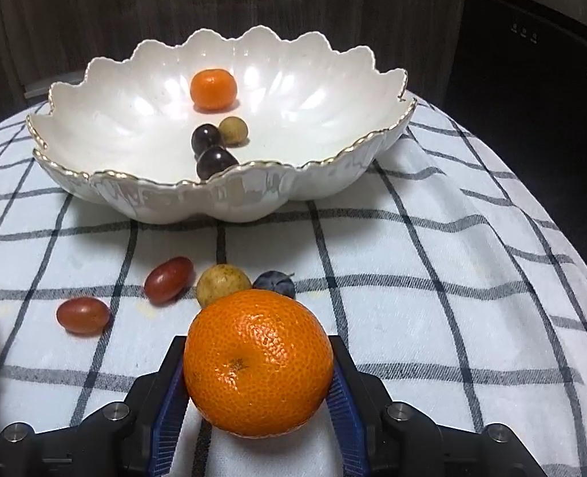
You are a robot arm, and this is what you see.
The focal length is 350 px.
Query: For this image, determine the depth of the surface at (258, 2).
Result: 57.8 cm
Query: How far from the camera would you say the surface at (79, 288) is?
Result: 17.5 cm
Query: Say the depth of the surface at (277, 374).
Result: 8.7 cm
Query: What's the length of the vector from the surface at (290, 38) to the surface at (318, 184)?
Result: 60.2 cm
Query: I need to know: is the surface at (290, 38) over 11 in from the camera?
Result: yes
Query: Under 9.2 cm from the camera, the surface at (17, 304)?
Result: no
